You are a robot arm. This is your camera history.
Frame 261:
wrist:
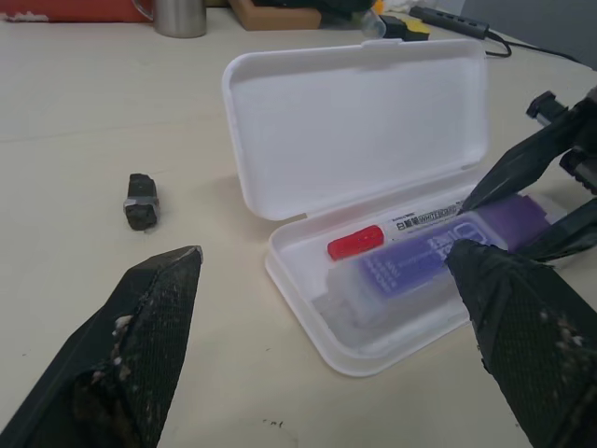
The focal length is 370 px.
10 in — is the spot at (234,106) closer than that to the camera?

Yes.

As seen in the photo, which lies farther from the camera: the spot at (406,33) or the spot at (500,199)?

The spot at (406,33).

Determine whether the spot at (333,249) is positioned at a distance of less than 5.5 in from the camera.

No.

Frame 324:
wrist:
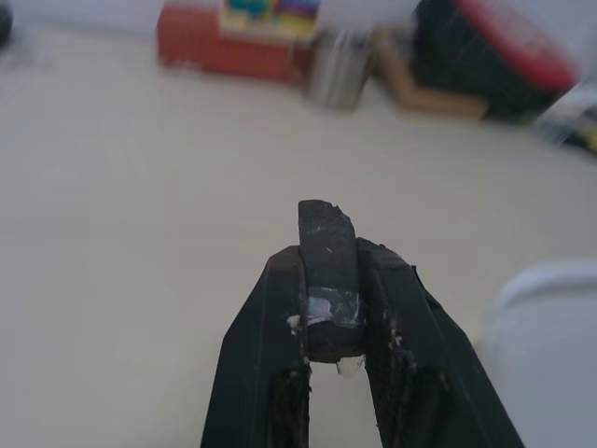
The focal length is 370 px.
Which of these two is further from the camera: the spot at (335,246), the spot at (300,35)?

The spot at (300,35).

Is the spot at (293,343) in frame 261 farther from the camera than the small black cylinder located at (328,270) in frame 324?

Yes.

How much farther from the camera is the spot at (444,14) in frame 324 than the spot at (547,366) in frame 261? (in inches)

13.9 in.

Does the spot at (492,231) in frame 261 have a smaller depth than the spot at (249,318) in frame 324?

No.

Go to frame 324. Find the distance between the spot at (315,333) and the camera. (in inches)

2.9 in.

